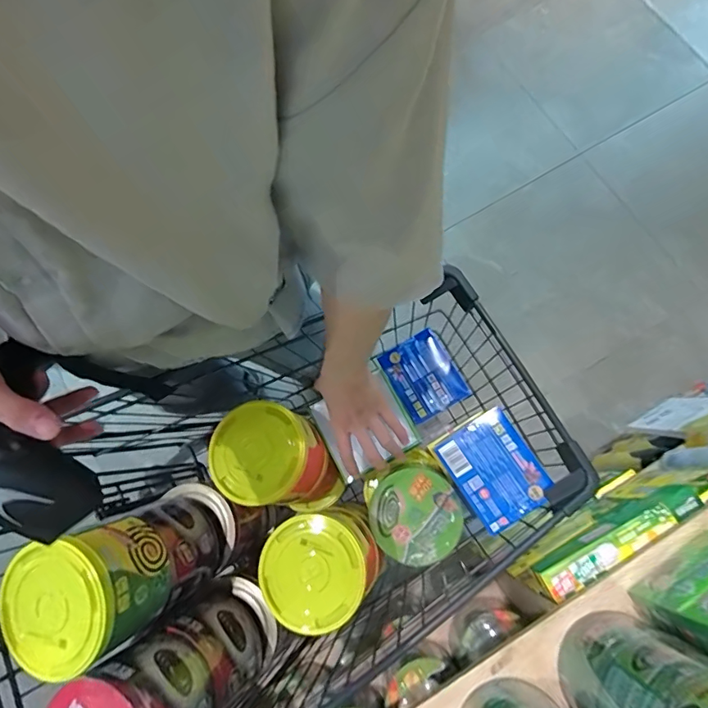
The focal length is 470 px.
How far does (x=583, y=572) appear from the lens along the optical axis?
2.064ft

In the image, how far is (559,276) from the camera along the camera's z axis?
1611 mm

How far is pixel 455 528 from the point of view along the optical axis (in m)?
0.679

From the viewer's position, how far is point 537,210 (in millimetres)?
1702

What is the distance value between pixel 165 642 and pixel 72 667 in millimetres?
92

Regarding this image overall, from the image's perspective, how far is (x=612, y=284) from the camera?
1588mm

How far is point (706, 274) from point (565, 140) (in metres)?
0.695

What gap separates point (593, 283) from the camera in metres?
1.590

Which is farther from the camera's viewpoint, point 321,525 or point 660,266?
point 660,266

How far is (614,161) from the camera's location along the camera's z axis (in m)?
1.737

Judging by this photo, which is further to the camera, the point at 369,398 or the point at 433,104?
the point at 369,398

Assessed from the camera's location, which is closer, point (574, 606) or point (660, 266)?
point (574, 606)

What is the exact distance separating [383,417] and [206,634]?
33.7 centimetres

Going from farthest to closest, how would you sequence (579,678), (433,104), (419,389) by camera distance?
(419,389) > (579,678) > (433,104)

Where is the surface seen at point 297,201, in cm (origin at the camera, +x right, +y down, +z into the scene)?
(-3.7, -9.9, 30.7)

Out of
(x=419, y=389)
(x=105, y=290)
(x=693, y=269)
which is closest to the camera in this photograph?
(x=105, y=290)

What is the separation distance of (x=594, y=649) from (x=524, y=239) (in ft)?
4.576

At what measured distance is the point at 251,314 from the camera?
38.8 centimetres

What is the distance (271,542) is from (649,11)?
2.566 metres

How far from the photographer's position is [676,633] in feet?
1.668

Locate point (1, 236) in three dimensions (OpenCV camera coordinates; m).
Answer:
(-0.203, -0.068, 0.269)

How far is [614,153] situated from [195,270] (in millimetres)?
1925

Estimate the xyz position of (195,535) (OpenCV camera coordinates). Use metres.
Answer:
(-0.212, 0.242, 0.626)
